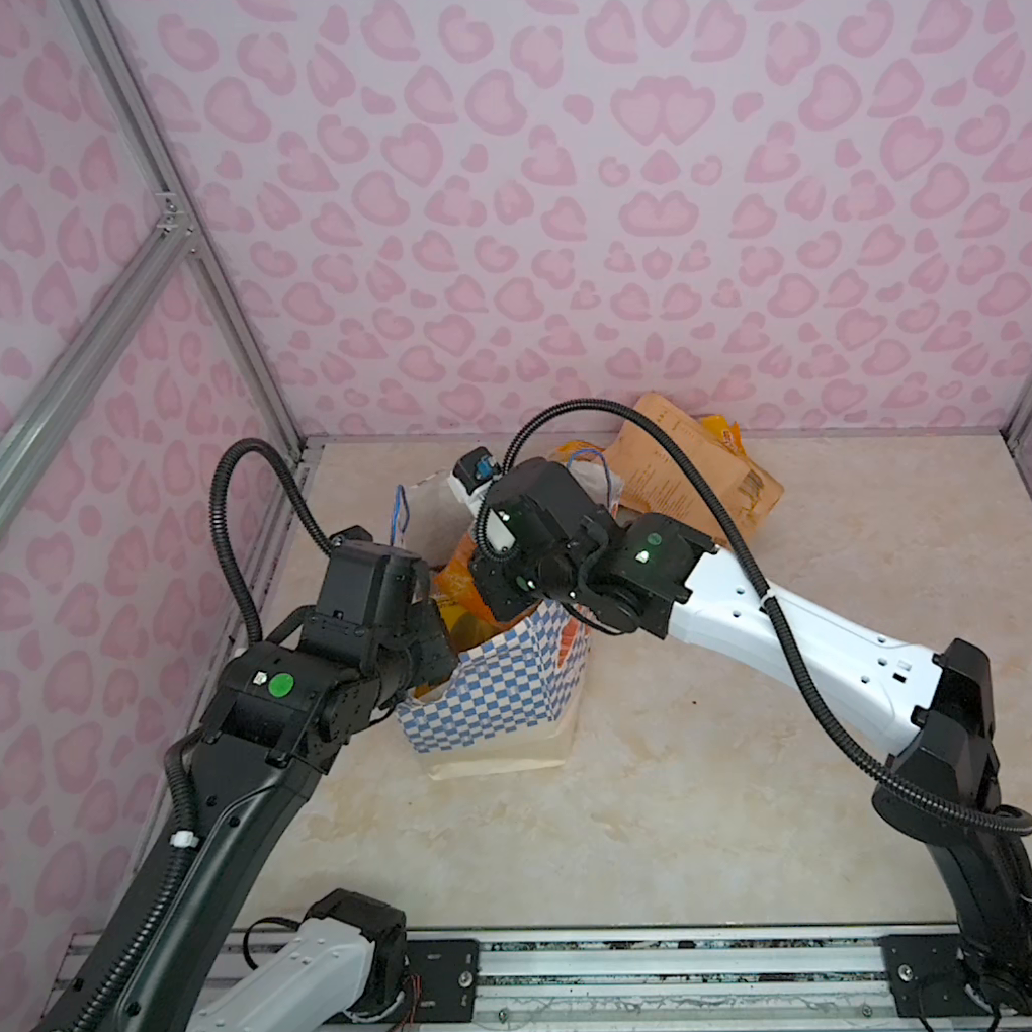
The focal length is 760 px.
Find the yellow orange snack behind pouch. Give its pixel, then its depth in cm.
(716, 422), 118.4 cm
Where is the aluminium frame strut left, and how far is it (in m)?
(120, 310), 0.805 m
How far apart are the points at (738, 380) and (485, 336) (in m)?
0.395
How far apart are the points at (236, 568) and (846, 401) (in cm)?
97.4
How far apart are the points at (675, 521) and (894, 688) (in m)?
0.189
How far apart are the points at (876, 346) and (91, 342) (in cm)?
100.4
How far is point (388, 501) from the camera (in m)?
0.658
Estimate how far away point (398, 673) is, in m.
0.579
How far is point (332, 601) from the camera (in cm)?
52.6
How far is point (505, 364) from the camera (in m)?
1.153
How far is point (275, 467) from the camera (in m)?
0.580
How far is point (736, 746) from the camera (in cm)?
90.3
